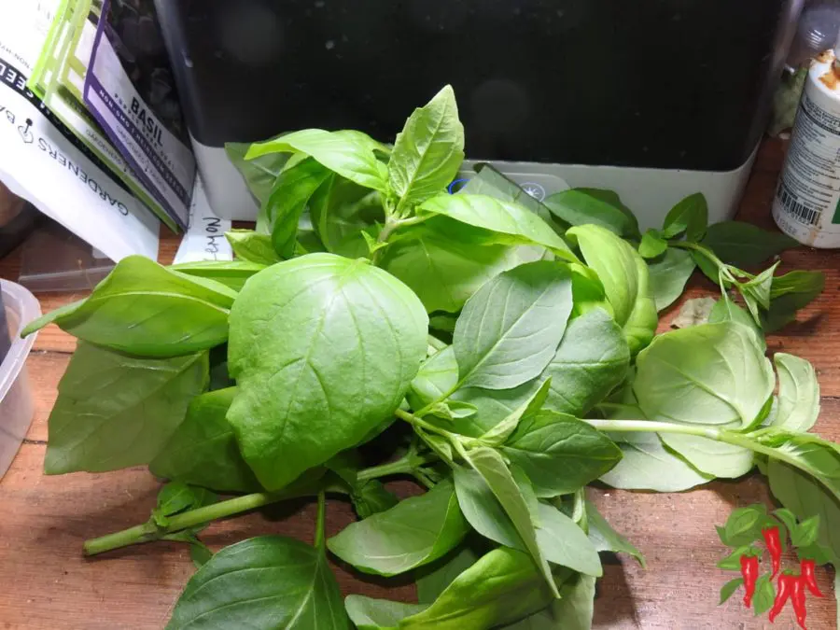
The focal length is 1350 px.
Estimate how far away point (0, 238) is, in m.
0.712
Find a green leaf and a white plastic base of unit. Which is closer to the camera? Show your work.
Green leaf: at (319, 360), depth ≈ 50.9 cm
White plastic base of unit: at (538, 180), depth ≈ 67.6 cm
Compare the depths: 50.9 < 67.6
Answer: green leaf
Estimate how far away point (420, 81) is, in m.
0.633
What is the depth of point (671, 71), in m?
0.616
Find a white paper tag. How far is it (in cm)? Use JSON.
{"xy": [203, 232], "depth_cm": 71.5}
